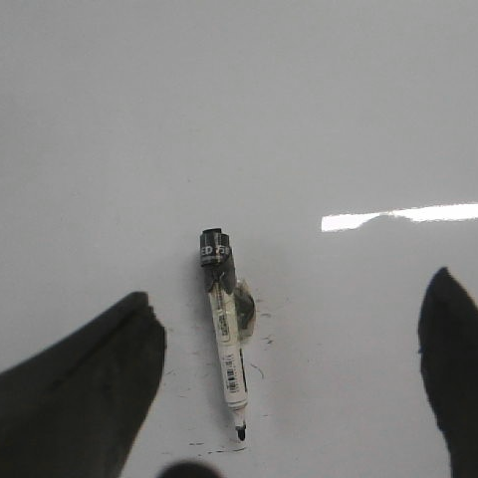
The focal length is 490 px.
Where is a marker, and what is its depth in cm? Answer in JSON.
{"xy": [230, 299], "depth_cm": 32.8}
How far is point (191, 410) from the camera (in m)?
0.344
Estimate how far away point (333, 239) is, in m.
0.353
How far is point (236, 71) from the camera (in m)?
0.362
